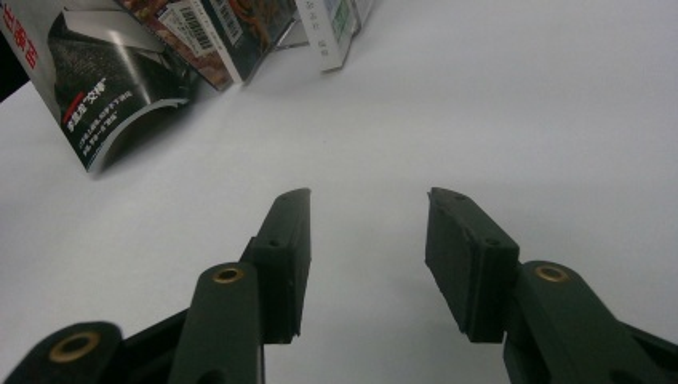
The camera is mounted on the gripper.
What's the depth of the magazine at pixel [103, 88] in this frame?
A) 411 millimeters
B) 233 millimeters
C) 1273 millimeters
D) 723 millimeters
B) 233 millimeters
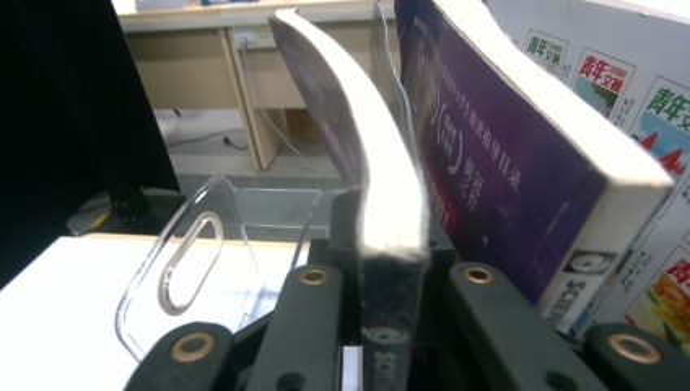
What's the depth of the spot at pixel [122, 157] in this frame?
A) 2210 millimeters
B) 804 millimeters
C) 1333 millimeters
C) 1333 millimeters
